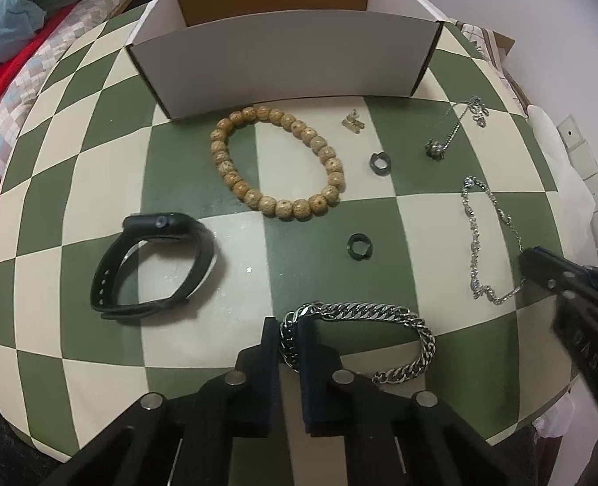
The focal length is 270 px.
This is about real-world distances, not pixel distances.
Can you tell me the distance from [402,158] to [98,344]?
8.65 inches

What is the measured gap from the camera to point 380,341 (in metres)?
0.127

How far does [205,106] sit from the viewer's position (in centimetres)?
15.8

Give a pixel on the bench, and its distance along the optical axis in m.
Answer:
[178,351], 0.124 m

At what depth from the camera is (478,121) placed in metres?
0.167

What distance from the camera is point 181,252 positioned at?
0.138 m

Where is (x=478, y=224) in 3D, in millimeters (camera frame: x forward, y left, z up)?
(144, -114, 13)

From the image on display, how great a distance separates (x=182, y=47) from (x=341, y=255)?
0.471 feet

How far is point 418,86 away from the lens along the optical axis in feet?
0.570

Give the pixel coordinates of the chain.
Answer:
[376,312]

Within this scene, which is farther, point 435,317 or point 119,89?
point 119,89

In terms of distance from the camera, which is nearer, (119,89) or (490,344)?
(490,344)

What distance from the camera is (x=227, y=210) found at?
0.145 m

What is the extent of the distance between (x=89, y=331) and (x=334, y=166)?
17.9 centimetres

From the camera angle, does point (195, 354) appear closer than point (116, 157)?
Yes

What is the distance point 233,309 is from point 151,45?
0.150 metres

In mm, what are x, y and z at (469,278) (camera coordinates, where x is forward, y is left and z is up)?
(135, -100, -20)

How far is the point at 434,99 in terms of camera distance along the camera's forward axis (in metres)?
0.171

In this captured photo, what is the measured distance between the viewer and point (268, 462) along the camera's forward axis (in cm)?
10.8
